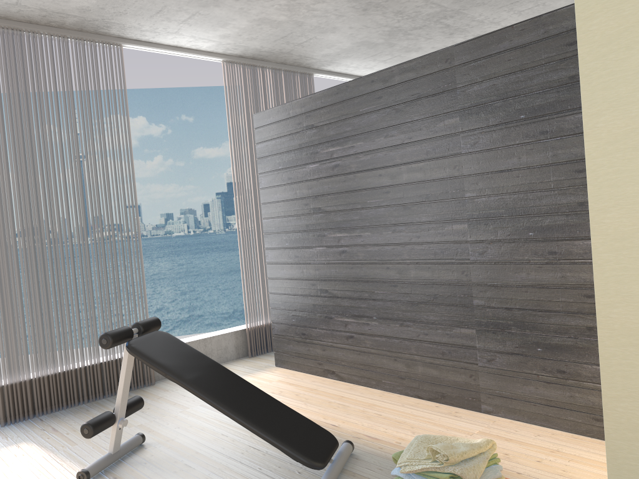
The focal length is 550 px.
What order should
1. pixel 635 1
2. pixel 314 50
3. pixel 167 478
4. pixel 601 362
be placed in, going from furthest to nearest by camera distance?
1. pixel 314 50
2. pixel 167 478
3. pixel 601 362
4. pixel 635 1

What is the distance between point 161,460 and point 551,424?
82.0 inches

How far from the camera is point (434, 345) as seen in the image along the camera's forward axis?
11.3 ft

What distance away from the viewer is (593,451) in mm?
2628

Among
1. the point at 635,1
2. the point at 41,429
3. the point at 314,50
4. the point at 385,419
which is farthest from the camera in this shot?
the point at 314,50

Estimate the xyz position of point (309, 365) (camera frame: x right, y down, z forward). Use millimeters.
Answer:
(-76, 999, 4375)

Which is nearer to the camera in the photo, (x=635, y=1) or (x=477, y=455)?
(x=635, y=1)

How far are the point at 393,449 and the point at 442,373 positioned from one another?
2.42ft

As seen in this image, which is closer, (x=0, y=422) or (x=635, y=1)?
(x=635, y=1)

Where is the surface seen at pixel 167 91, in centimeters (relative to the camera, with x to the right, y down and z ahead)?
(-895, -869, 3260)

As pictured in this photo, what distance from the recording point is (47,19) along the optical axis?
12.6 feet

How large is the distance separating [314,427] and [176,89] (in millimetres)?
32638

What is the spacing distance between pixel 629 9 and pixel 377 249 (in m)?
2.25

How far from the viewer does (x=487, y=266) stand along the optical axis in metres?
3.13

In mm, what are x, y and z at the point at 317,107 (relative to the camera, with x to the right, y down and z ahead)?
(-16, -967, 4054)

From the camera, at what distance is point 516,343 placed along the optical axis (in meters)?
3.04

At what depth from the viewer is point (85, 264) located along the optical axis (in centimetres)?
413

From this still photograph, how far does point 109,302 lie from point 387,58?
350 centimetres

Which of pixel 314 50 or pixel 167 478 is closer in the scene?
pixel 167 478

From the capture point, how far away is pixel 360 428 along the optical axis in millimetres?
3163

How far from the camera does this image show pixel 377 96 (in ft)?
11.9

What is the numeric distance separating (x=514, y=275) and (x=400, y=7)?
233 cm

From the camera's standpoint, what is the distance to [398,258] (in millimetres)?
3609
